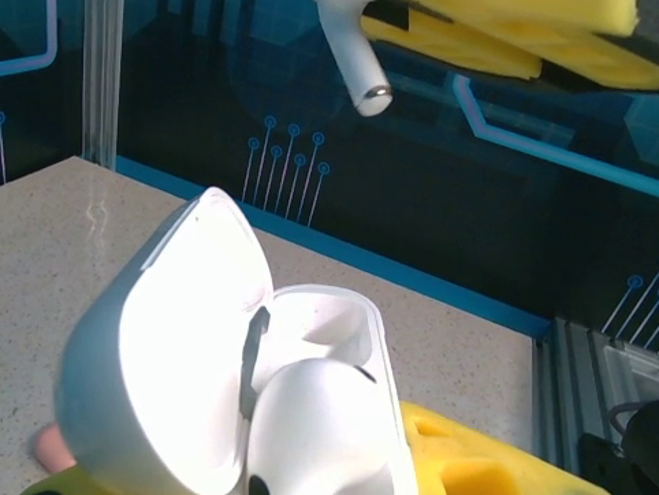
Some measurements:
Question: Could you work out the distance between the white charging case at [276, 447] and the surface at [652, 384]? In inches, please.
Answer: 28.8 in.

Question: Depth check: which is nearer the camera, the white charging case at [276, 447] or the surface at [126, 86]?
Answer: The white charging case at [276, 447].

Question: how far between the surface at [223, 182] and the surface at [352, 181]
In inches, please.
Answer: 8.0 in.

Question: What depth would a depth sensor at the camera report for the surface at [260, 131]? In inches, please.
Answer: 29.6 in.

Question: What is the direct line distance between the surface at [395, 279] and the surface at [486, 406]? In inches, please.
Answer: 8.9 in.

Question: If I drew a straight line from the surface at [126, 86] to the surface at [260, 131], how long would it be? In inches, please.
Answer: 8.9 in.

